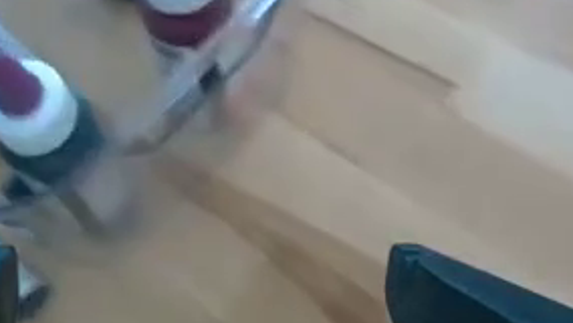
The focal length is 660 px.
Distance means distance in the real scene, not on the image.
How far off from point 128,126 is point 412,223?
0.131 m

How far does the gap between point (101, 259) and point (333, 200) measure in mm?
102

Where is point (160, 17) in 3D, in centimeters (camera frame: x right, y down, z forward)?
(-4.4, -5.0, 22.6)

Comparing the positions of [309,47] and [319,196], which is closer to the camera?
[319,196]

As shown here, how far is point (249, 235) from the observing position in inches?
11.03

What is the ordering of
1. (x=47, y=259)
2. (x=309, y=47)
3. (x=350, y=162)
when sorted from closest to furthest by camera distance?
(x=47, y=259) → (x=350, y=162) → (x=309, y=47)

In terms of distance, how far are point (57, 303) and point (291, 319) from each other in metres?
0.097

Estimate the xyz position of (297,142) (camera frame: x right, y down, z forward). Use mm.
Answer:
(4, -8, 298)

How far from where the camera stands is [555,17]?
32.6 centimetres

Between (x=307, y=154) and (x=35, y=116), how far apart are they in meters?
0.135

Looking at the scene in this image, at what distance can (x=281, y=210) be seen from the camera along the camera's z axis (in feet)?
0.934

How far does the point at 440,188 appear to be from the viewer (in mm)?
291

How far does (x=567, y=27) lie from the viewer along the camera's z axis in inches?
12.76

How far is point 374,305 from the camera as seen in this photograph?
270 millimetres

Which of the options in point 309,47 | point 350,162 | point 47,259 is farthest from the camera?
point 309,47

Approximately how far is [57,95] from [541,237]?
198 mm

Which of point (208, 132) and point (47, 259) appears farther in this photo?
point (208, 132)

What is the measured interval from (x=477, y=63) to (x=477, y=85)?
0.011m

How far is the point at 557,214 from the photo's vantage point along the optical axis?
0.288 m

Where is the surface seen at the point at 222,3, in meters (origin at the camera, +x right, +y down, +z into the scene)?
(-0.023, -0.055, 0.230)

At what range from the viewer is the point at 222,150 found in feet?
0.969

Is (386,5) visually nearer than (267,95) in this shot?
No

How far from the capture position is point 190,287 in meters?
0.270
